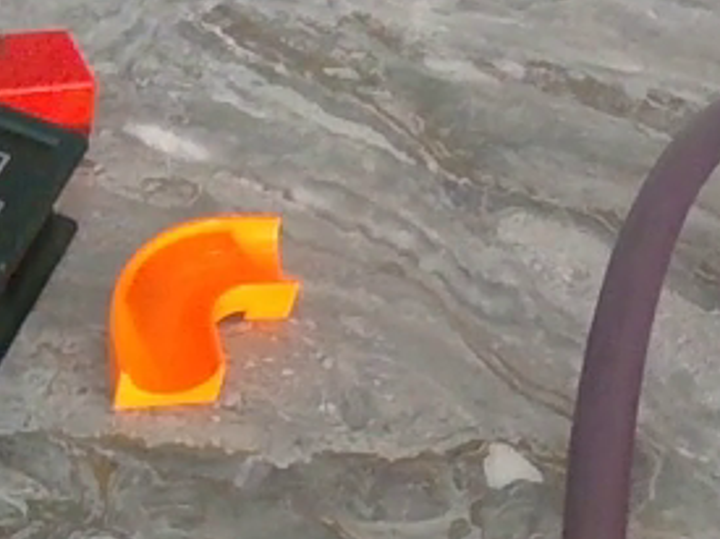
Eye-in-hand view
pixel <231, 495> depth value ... 31.6 centimetres
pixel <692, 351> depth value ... 41.7 centimetres
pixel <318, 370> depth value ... 35.7 centimetres
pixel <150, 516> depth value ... 30.5 centimetres
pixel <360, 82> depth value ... 46.8 centimetres
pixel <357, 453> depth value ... 33.8 centimetres
